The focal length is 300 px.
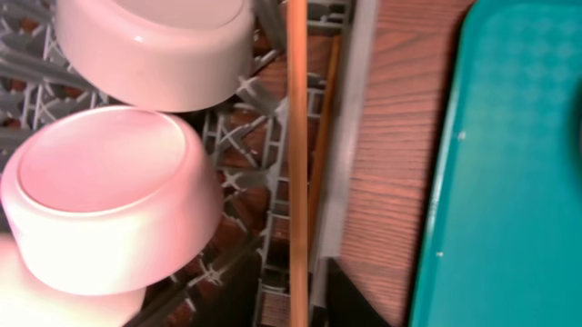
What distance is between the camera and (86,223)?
0.462 feet

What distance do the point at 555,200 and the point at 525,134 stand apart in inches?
2.15

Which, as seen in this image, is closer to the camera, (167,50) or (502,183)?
(167,50)

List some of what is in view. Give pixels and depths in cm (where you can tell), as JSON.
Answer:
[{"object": "chopsticks", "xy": [297, 163]}, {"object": "pink cup", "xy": [108, 200], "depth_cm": 14.3}]

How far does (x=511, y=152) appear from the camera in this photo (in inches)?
8.94

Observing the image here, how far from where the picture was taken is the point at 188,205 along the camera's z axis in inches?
6.38

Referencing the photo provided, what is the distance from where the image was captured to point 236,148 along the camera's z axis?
251mm

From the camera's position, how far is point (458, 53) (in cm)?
22.2

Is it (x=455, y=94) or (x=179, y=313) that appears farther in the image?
(x=179, y=313)

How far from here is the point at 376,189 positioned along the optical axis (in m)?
0.24

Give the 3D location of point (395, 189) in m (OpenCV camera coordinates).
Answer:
(0.084, 0.020, 0.240)

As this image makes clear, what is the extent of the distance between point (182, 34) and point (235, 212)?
0.504 feet

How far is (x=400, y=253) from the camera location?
9.43 inches

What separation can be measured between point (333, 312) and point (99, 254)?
128mm

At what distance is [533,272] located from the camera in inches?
8.87

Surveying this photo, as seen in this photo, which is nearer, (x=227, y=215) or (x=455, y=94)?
(x=455, y=94)

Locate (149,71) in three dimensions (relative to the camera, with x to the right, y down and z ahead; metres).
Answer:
(-0.074, -0.049, 0.154)

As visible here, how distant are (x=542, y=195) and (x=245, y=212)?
236 millimetres
